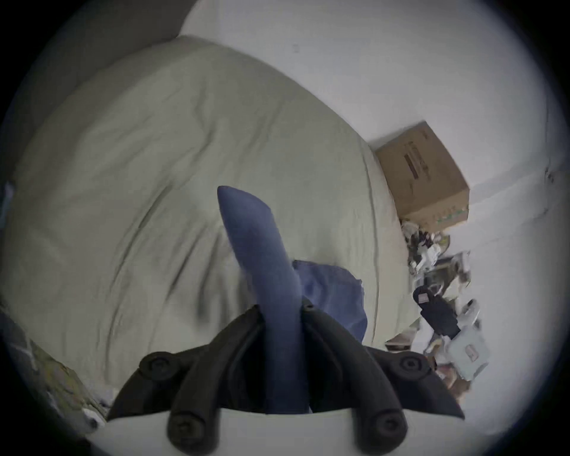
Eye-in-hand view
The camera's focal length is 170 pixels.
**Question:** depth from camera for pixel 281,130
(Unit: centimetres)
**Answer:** 44.4 cm.

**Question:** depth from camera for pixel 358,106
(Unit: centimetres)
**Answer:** 79.6 cm.

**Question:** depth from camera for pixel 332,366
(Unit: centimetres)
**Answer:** 5.1 cm.

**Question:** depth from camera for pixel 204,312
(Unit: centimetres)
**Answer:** 19.9 cm.

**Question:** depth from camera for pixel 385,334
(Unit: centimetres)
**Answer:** 42.3 cm.

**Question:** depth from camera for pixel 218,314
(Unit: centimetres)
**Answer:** 20.9 cm.

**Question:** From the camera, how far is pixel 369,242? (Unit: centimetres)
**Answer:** 51.9 cm.

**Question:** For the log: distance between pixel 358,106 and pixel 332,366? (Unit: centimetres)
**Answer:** 117.8 cm.

